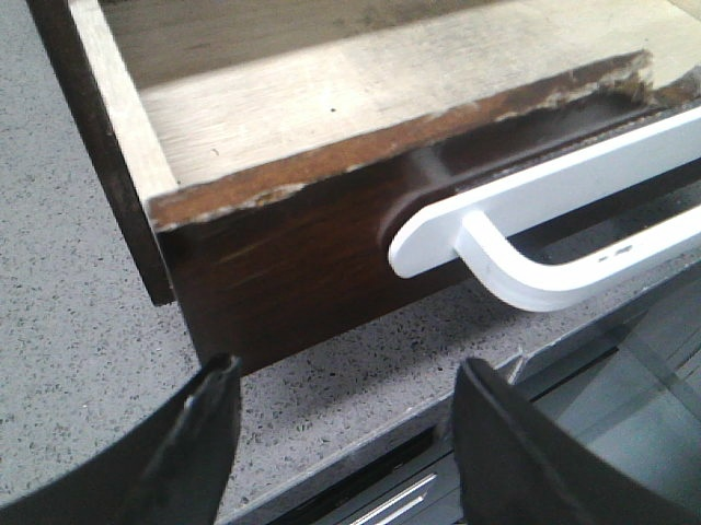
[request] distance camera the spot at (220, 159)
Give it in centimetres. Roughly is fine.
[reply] 24 cm
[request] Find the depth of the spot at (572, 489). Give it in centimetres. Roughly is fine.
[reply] 7 cm
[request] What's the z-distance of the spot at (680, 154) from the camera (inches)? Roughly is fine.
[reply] 7 in
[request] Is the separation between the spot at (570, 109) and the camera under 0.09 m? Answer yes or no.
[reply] No
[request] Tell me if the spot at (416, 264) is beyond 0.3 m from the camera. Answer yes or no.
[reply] No
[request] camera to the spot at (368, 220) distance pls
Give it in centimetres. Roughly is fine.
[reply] 13 cm
